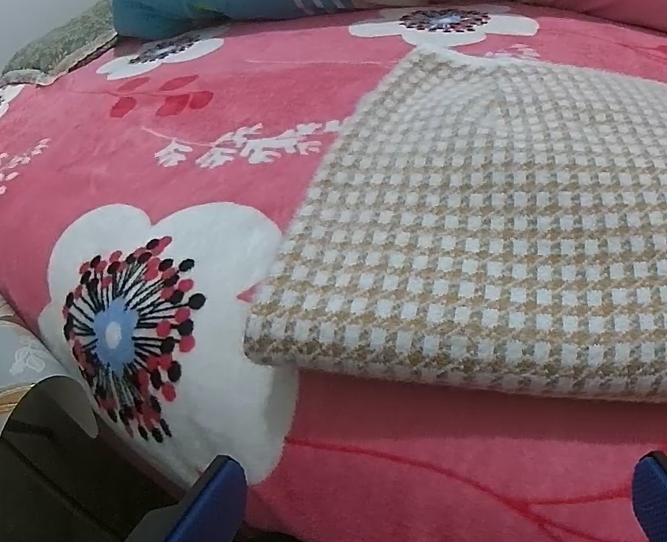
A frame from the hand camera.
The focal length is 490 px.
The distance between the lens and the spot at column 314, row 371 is 233 mm.
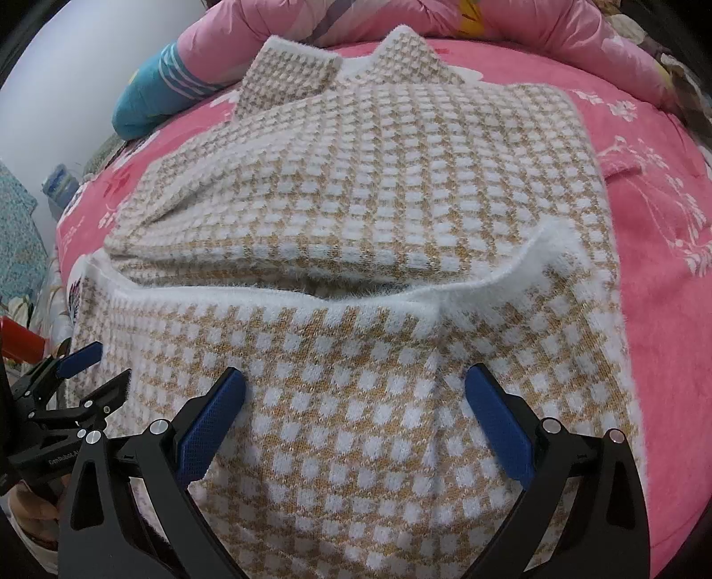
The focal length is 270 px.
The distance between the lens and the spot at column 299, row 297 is 116 mm.
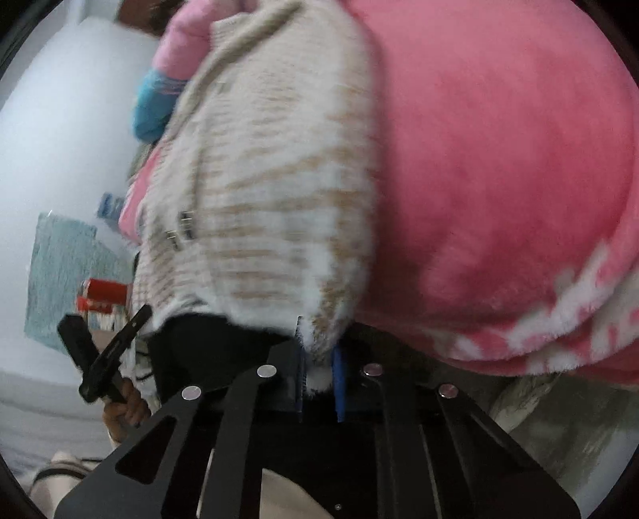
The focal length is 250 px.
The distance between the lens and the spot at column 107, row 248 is 1765 mm.
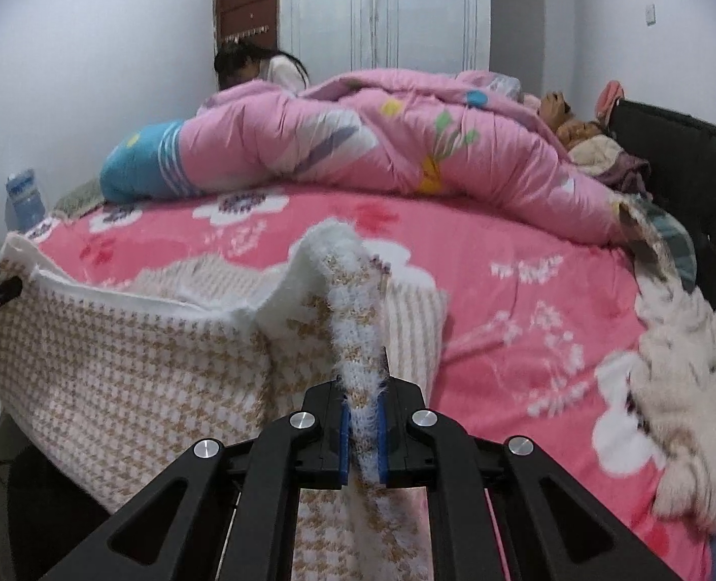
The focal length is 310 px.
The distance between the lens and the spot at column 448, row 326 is 365 mm.
